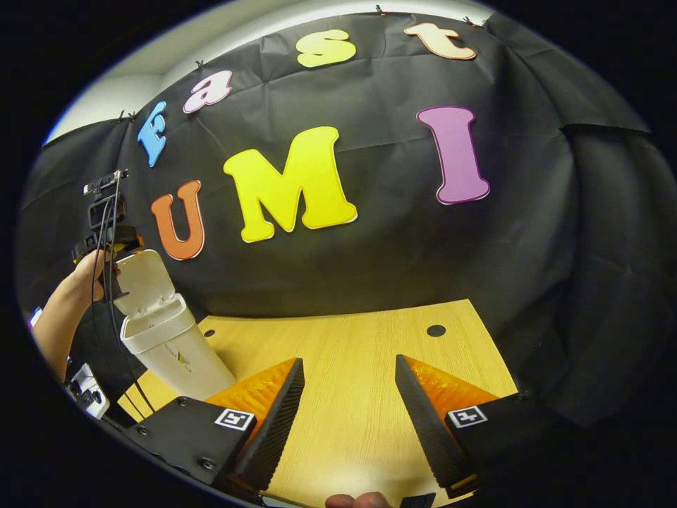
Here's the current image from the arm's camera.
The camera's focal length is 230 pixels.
camera-to-bin located at [176, 357] distance - 0.342m
the spot at pixel [444, 137] observed depth - 0.438m
the spot at pixel [350, 402] depth from viewpoint - 0.373m
depth of the spot at pixel [258, 308] - 0.740m
distance the spot at pixel [255, 184] to the wooden desk located at [355, 367] - 0.591m
the wooden desk located at [355, 367] depth from viewpoint - 0.476m
camera-to-spot at pixel [338, 244] distance - 0.575m
the spot at pixel [255, 184] z-depth - 0.557m
